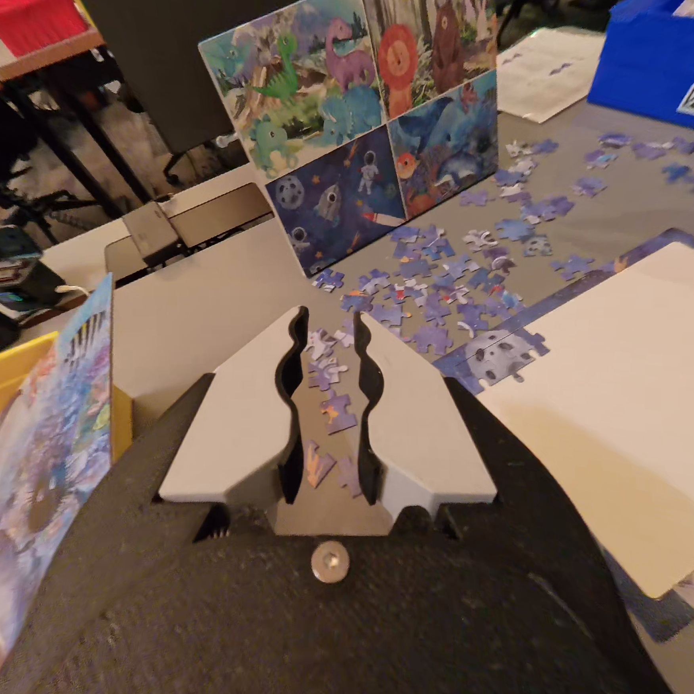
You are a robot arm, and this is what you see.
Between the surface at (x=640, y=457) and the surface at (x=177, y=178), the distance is 240cm.
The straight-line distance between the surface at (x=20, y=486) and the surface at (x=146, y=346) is 20cm.
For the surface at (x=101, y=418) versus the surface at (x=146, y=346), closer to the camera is the surface at (x=101, y=418).
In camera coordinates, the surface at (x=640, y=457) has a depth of 24cm.
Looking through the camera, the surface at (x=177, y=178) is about 194cm away.
